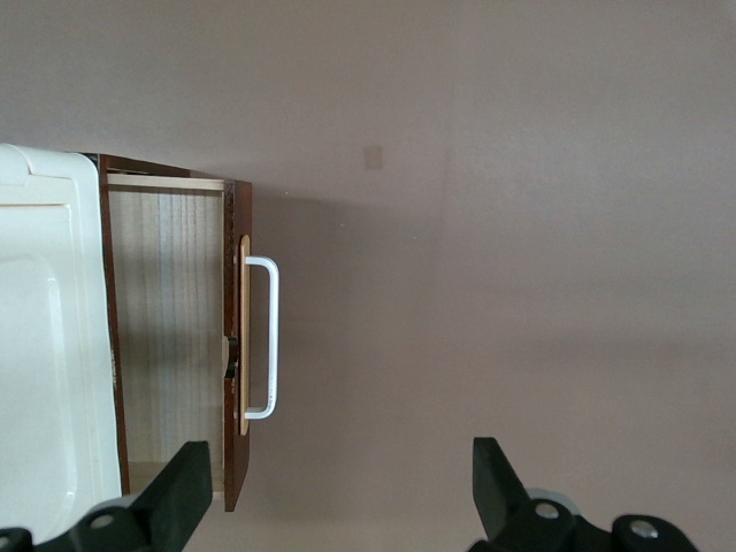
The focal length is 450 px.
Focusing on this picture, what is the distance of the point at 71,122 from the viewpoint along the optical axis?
1.791 feet

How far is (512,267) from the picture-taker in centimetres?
60.6

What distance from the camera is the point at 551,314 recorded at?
2.040 ft

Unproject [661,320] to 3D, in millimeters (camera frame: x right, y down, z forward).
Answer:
(413, 54, 630)

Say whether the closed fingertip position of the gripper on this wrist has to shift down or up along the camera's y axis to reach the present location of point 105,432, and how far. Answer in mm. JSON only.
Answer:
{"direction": "down", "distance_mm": 77}

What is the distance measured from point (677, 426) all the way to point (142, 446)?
28.93 inches

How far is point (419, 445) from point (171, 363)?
368mm

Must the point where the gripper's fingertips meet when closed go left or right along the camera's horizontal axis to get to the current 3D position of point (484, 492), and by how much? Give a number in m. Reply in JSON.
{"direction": "right", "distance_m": 0.045}

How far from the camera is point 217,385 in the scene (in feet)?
1.572

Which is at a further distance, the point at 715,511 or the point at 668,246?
the point at 715,511

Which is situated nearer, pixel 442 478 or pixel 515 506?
pixel 515 506

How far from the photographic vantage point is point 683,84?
568mm

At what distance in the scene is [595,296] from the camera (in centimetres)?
61.9

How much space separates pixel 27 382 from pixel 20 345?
0.085 ft

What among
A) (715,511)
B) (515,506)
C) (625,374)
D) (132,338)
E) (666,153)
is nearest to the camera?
(515,506)

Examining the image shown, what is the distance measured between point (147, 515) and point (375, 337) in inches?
20.09

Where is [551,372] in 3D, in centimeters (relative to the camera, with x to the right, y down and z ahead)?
(25.8, 12.8, 63.8)

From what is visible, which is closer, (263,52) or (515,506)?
(515,506)

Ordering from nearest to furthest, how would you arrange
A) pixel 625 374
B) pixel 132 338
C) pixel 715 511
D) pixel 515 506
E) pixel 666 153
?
pixel 515 506 → pixel 132 338 → pixel 666 153 → pixel 625 374 → pixel 715 511

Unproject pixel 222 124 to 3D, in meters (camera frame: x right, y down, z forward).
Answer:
(-0.186, -0.197, 0.554)

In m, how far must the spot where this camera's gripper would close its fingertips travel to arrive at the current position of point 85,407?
0.290

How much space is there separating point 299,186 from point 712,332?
2.029 feet

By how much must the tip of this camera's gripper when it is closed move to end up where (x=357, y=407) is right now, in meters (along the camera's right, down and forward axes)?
(-0.009, 0.126, 0.473)

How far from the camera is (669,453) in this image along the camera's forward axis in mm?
673

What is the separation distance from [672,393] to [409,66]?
0.596 metres

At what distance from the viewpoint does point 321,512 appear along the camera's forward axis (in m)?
0.667

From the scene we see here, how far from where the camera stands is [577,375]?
0.641 meters
